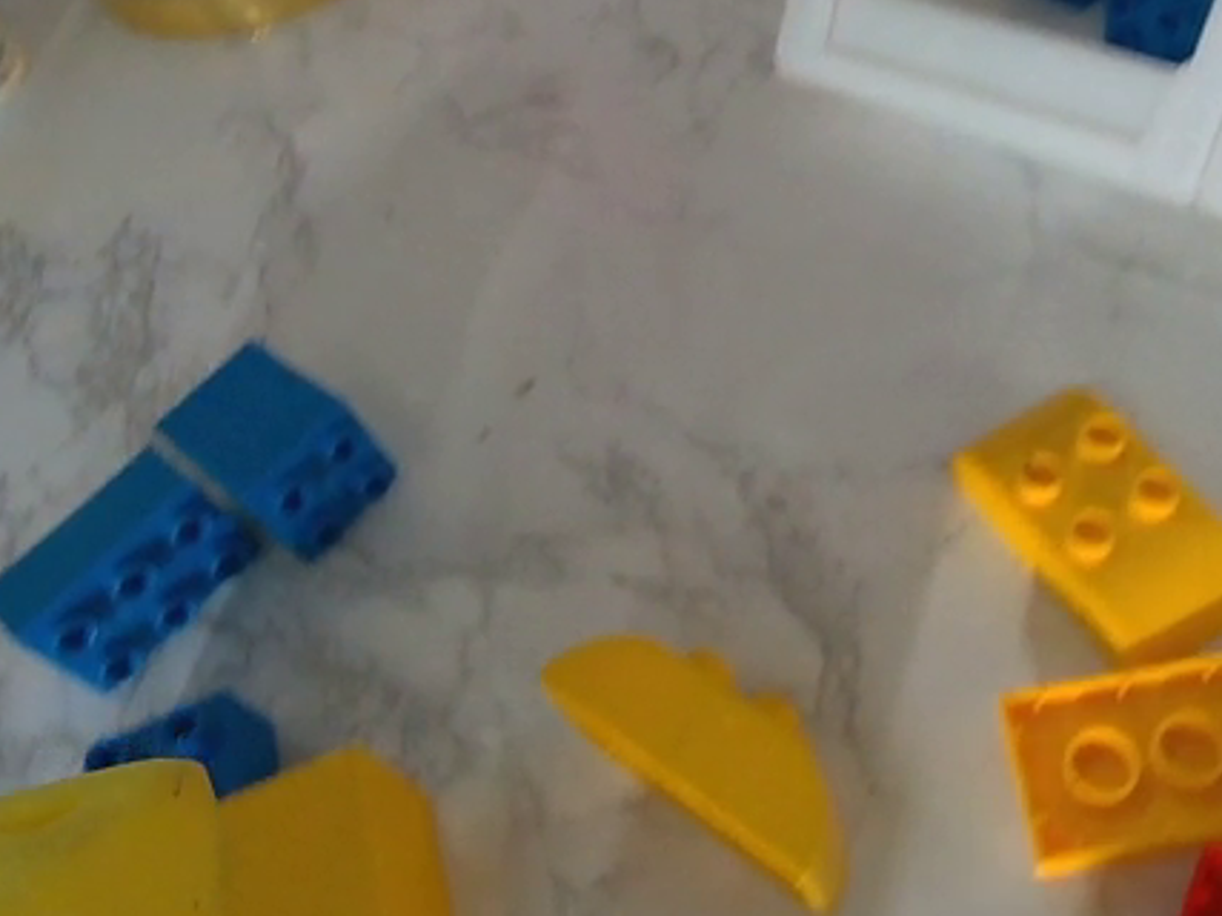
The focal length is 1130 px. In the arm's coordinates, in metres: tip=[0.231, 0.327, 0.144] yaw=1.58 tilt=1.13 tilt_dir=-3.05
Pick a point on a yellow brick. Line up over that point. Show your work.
Yellow brick: at (1071, 485)
Spot straight below the gripper: below the picture
Gap right in the picture ≈ 0.043 m
Gap up in the picture ≈ 0.100 m
Picture right, in the arm's axes = (cos(yaw), sin(yaw)) = (cos(1.58), sin(1.58)) = (-0.009, 1.000)
Picture up, in the arm's axes = (-sin(yaw), cos(yaw)) = (-1.000, -0.009)
Move = gap right * picture right + gap up * picture up = 0.043 * (-0.009, 1.000) + 0.100 * (-1.000, -0.009) = (-0.100, 0.042) m
New position = tip + move = (0.231, 0.327) + (-0.100, 0.042) = (0.131, 0.369) m
Length of the move = sqrt((-0.100)^2 + 0.042^2) = 0.108 m
Already lined up (within 0.02 m)? 0.108 >= 0.02, so no
